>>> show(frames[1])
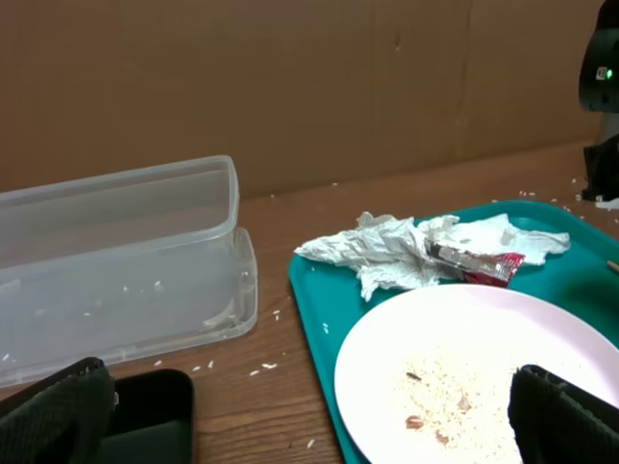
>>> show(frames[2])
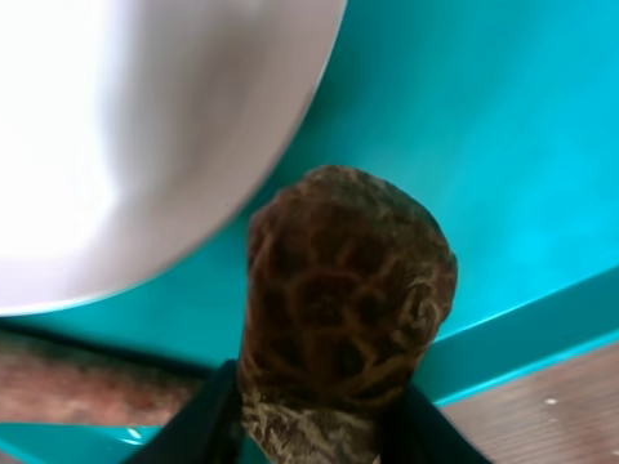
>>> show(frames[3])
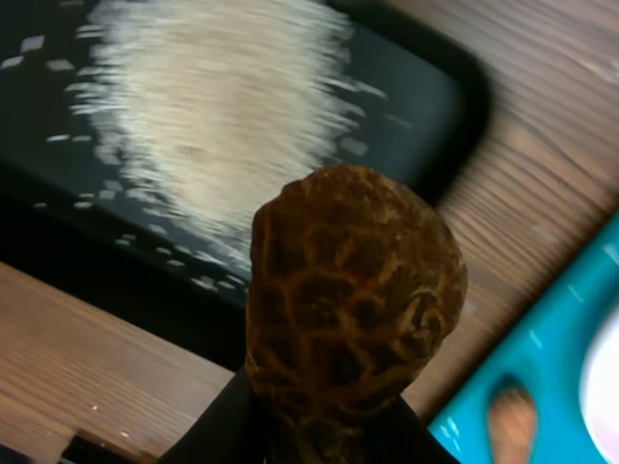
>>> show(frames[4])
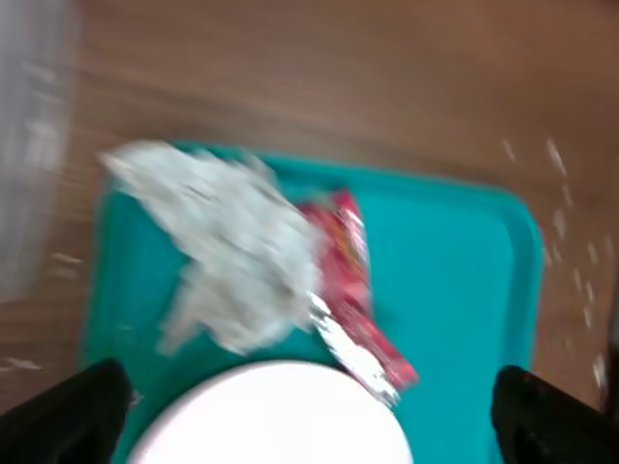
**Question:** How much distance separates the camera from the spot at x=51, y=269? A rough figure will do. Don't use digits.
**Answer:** Twenty-four centimetres.

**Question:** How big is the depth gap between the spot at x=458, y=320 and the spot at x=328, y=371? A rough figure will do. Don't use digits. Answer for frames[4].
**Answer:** Five centimetres.

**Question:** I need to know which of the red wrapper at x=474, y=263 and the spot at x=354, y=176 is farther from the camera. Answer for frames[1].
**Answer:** The spot at x=354, y=176.

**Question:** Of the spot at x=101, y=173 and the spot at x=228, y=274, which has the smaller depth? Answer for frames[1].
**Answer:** The spot at x=228, y=274.

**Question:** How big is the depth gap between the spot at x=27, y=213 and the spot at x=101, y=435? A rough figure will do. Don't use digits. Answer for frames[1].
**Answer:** Thirty-five centimetres.

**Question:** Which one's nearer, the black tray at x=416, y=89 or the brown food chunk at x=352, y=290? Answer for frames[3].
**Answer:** The brown food chunk.

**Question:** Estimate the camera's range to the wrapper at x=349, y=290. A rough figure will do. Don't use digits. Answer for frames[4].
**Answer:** Twenty-eight centimetres.

